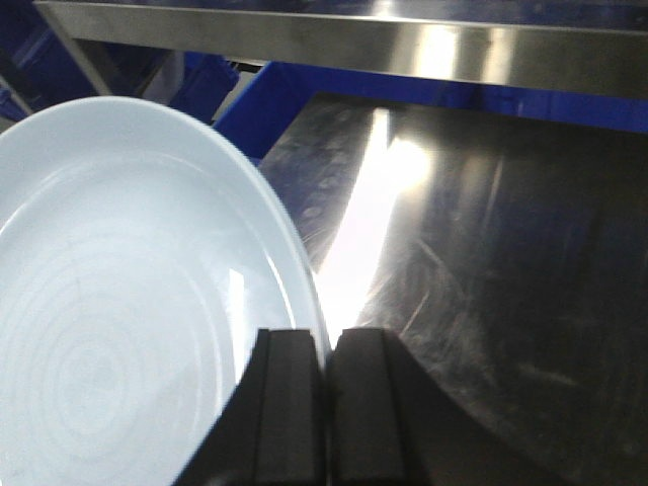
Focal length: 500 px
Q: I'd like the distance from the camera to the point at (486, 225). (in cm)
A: It's roughly 45.4 cm from the lens.
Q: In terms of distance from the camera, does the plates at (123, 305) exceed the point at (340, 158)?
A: No.
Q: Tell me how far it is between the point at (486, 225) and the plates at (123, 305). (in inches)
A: It comes to 12.8 in.
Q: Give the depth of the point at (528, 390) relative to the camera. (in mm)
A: About 356 mm from the camera.
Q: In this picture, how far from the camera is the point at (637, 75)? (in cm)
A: It's about 36.4 cm away.
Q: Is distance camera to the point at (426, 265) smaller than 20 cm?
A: No.
